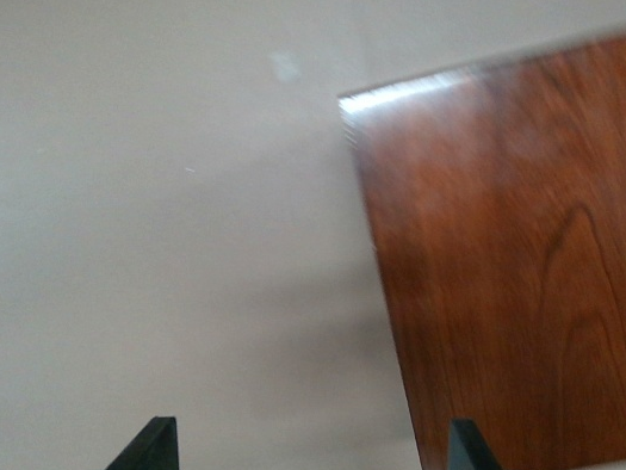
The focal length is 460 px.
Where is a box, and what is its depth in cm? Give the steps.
Position in the image: (553, 257)
Opposite edges: (523, 57), (615, 461)
Size in pixels = sqrt((615 - 523)^2 + (461 - 57)^2) = 414 px
True size ≈ 33.4 cm
Distance = focal length * true size / size in pixels = 460 * 33.4 / 414 = 37.1 cm
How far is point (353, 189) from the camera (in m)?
0.553
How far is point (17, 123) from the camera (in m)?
0.551
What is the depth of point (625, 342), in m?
0.365
